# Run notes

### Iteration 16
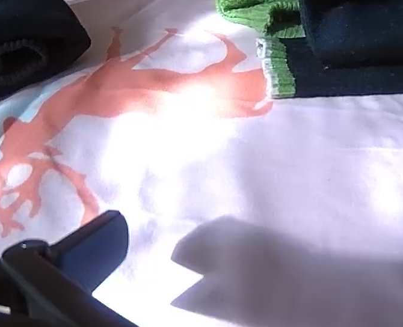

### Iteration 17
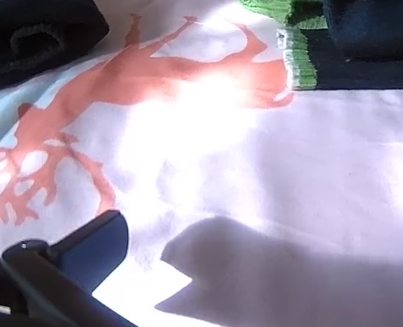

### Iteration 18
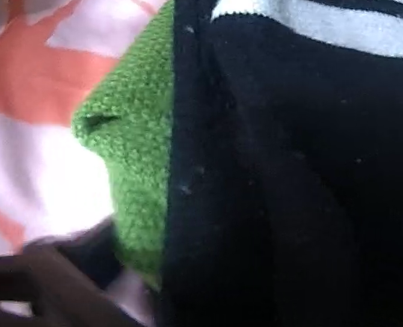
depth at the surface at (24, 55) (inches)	8.3
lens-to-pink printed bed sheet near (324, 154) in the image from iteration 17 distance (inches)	8.3
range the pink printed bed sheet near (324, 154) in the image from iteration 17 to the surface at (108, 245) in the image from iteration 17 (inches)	4.6
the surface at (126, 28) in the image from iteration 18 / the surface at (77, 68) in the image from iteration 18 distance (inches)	2.0
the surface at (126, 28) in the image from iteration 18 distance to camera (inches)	10.0
